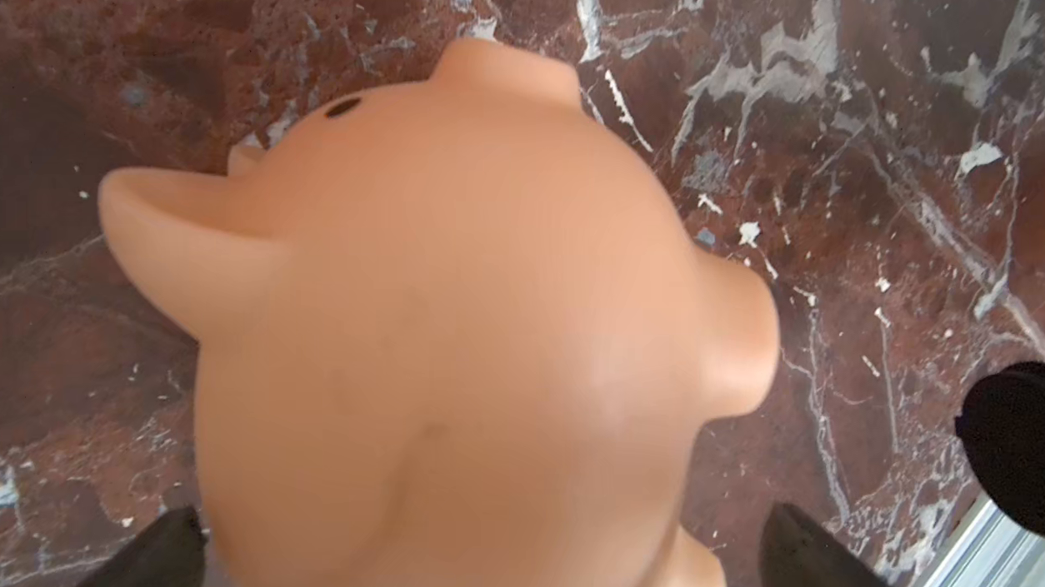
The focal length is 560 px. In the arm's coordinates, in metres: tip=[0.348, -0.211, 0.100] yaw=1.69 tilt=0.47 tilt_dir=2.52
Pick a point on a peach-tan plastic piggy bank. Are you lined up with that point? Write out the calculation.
Peach-tan plastic piggy bank: at (457, 310)
Going straight down, the gripper lands at: (479, 535)
Error right in the picture ≈ -0.006 m
Error up in the picture ≈ 0.040 m
Picture right, in the arm's axes = (cos(yaw), sin(yaw)) = (cos(1.69), sin(1.69)) = (-0.119, 0.993)
Picture up, in the arm's axes = (-sin(yaw), cos(yaw)) = (-0.993, -0.119)
Move = error right * picture right + error up * picture up = -0.006 * (-0.119, 0.993) + 0.040 * (-0.993, -0.119) = (-0.039, -0.011) m
Goal = tip + move = (0.348, -0.211) + (-0.039, -0.011) = (0.309, -0.222) m
Distance to move = sqrt((-0.039)^2 + (-0.011)^2) = 0.041 m
Lined up (within 0.02 m)? 0.041 >= 0.02, so no
